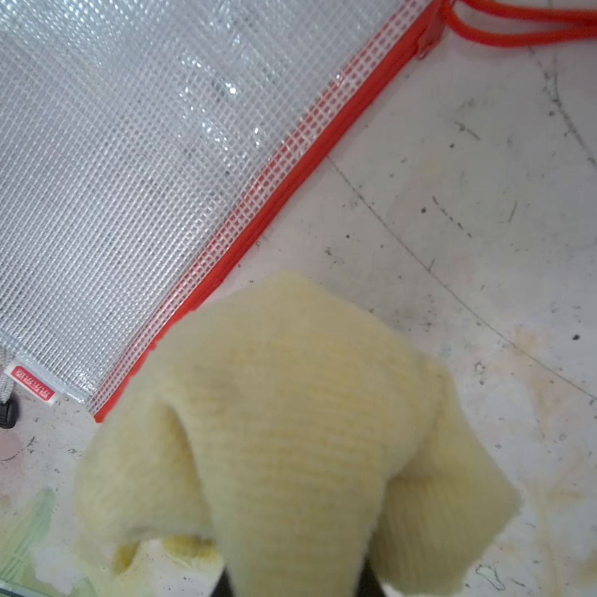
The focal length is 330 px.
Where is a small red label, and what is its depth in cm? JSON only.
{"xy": [20, 371], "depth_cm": 19.7}
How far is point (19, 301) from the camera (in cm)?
18.3
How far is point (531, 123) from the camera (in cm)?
12.0
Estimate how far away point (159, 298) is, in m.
0.166
